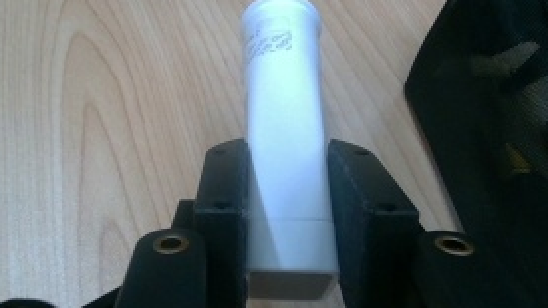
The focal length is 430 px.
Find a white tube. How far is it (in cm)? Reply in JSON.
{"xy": [292, 259], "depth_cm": 8.7}
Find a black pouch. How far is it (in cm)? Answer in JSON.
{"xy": [543, 48], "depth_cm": 10.4}
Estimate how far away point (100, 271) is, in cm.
13.5
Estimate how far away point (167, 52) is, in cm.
18.2
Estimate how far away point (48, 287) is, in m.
0.13
